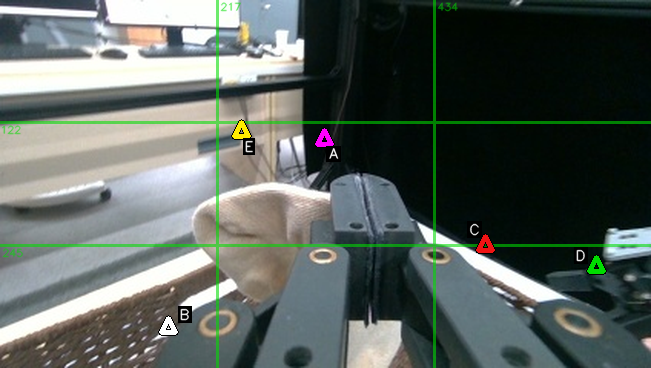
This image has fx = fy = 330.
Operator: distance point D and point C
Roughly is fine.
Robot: 0.4 m
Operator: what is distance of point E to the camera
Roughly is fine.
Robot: 1.6 m
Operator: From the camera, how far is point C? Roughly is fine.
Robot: 1.4 m
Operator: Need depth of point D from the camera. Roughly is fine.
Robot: 1.1 m
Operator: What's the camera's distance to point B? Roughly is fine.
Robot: 0.3 m
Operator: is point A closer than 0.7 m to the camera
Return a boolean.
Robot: False
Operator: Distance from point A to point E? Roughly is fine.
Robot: 0.4 m
